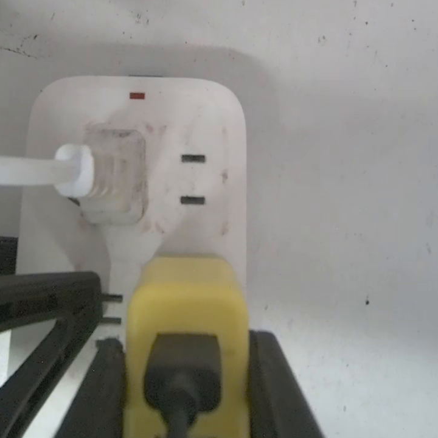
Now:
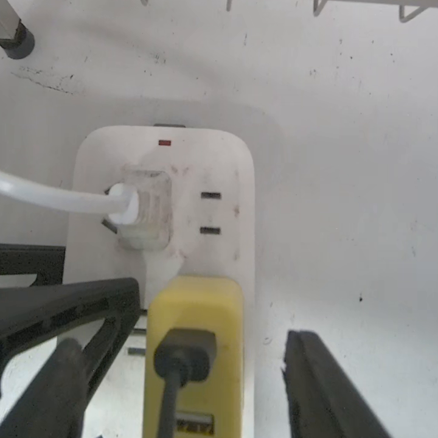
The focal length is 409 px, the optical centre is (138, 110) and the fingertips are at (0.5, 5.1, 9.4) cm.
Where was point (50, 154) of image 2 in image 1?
[8, 130]
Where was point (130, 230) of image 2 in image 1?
[91, 203]
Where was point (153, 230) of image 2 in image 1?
[121, 201]
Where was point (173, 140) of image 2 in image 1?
[148, 92]
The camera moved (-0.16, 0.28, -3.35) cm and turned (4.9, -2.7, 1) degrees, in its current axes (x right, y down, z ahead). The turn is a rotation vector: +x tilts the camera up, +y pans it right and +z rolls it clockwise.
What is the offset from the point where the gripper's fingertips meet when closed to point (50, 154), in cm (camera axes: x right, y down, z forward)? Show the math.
In image 1: (8, 130)
Lens distortion: small
With the camera's turn undone = (8, 130) rotated by (-4.9, 2.7, -1) degrees = (29, 167)
Shift in x = 29 - 50 = -21 px
Pixels from centre = 29 - 138 = -109 px
Depth = (focal length * move right - pixels from centre * move ahead) / shift = (409 * (-0.16) - (-109) * (-3.35)) / (-21) = (-65.44 - 365.15) / (-21) = -430.59 / (-21) = 20.5 cm
Right of the camera = (x - centre x) * depth / focal length = (50 - 138) * 20.5 / 409 = -4.4 cm
Down from the camera = (y - centre y) * depth / focal length = (154 - 110) * 20.5 / 409 = 2.2 cm
From the fingertips = (right, down, depth) - fingertips = (-4.4, 2.2, 20.5) - (0.5, 5.1, 9.4) = (-4.9, -2.9, 11.1) cm
Between the fingers? no
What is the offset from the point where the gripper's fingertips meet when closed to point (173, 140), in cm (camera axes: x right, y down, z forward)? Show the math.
In image 1: (148, 92)
Lens distortion: small, but non-square pixels can throw off triangulation
Depth by eye ≈ 18.5 cm
Right of the camera = (x - centre x) * depth / focal length = (173 - 138) * 18.5 / 409 = 1.6 cm
Down from the camera = (y - centre y) * depth / focal length = (140 - 110) * 18.5 / 409 = 1.4 cm
From the fingertips = (right, down, depth) - fingertips = (1.6, 1.4, 18.5) - (0.5, 5.1, 9.4) = (1.1, -3.7, 9.1) cm
Between the fingers? no
